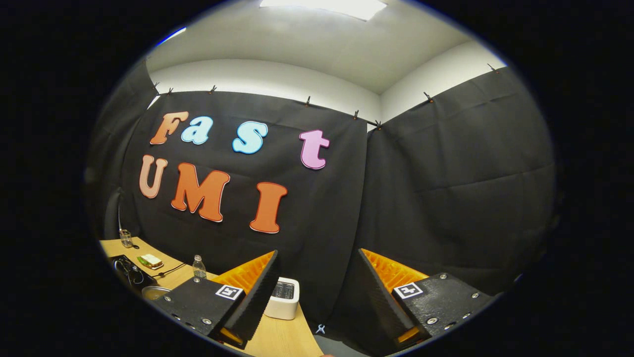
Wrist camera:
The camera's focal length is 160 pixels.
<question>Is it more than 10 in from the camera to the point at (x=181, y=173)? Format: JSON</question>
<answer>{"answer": true}</answer>
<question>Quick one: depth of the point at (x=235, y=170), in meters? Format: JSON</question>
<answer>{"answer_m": 0.686}</answer>
